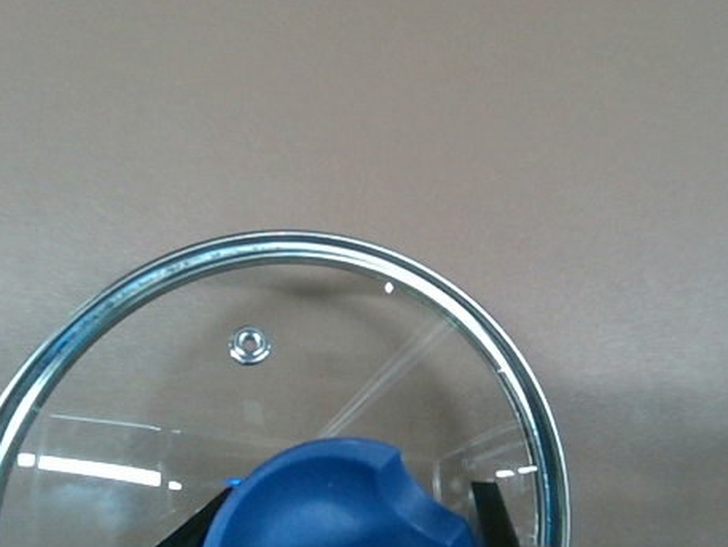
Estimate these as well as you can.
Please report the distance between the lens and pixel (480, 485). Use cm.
Depth: 15.0 centimetres.
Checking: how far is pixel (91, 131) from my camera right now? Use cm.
Maybe 24.2 centimetres.
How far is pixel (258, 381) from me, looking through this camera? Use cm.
Looks like 23.2 centimetres.
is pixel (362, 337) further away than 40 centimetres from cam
no
